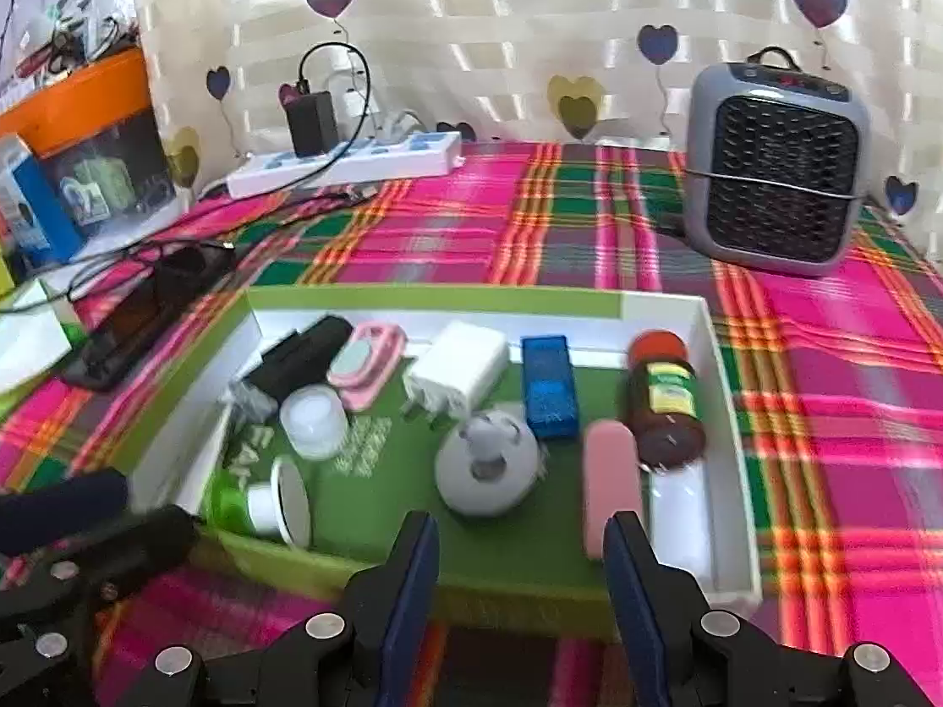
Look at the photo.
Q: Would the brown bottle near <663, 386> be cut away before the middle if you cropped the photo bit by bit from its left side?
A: No.
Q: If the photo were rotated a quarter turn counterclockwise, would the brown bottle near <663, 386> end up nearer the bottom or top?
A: Top.
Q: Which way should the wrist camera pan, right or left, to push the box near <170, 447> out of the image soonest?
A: Right.
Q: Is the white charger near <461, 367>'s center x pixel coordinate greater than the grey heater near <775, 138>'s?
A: No.
